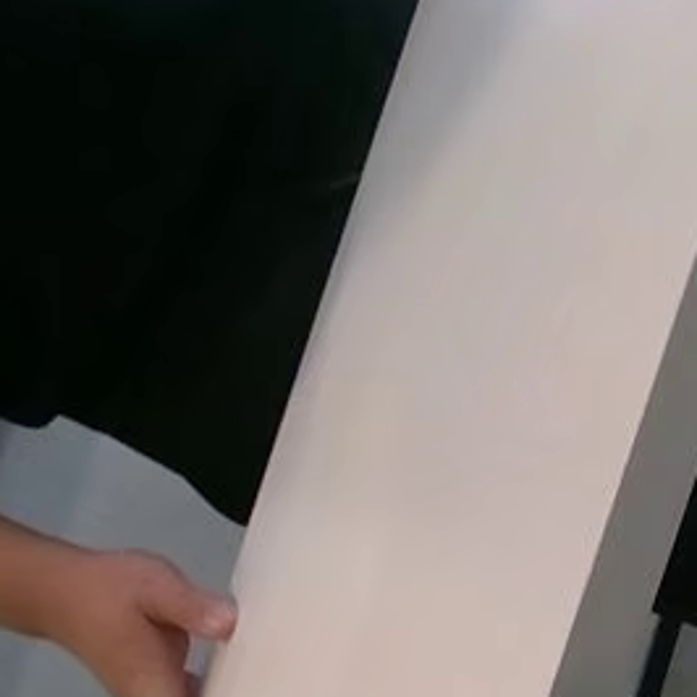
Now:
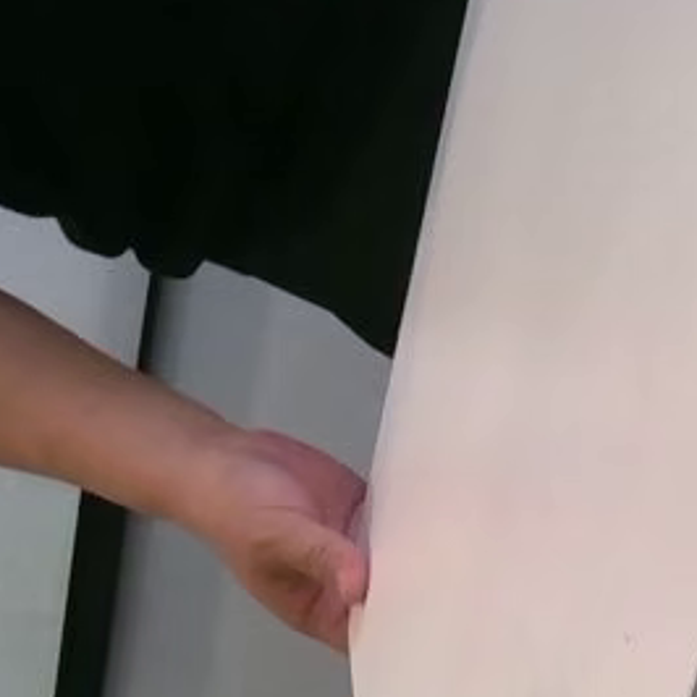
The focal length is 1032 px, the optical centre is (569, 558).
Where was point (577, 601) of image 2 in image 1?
out of view
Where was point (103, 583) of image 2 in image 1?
out of view
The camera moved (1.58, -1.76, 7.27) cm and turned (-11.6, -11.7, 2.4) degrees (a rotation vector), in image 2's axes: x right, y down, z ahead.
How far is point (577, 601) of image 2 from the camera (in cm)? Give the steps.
Same point in image 1: out of view, so can't triangulate
Depth by eye ≈ 17.3 cm
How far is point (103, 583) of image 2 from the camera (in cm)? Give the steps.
Same point in image 1: out of view, so can't triangulate
Depth by eye ≈ 126.2 cm
